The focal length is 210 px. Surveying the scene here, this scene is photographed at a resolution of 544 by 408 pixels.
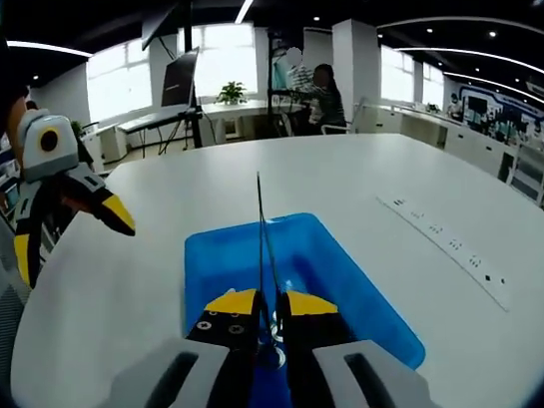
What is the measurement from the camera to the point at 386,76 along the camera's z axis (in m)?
3.662

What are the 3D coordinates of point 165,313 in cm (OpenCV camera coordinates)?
(-9.7, 10.1, 15.6)

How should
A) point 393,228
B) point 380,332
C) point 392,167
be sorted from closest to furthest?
point 380,332
point 393,228
point 392,167

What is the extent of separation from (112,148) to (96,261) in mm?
4142

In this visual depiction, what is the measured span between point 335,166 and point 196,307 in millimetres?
416

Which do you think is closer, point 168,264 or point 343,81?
point 168,264

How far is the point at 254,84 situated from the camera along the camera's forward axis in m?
3.767

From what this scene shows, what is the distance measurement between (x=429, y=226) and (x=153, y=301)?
1.187ft

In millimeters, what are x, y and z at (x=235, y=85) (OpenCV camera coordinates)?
(-554, -1764, 2750)

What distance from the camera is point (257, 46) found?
11.146ft

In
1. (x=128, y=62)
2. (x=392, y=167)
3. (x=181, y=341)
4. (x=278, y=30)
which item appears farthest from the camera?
(x=128, y=62)

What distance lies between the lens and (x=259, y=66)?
11.857 ft

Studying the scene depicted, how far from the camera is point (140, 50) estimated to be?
281.3 cm

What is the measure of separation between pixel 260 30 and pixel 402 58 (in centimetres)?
354.0

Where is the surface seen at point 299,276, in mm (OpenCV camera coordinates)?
(27, 71, 196)

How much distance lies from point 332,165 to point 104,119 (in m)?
4.938

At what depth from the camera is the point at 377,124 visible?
9.560 feet

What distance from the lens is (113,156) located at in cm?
312.6

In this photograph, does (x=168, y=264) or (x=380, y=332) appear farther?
(x=168, y=264)

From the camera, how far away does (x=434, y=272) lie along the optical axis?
17.6cm

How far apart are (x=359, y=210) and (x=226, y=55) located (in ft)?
14.307

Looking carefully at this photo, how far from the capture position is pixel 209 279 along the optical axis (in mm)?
185

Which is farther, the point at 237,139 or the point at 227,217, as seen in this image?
the point at 237,139
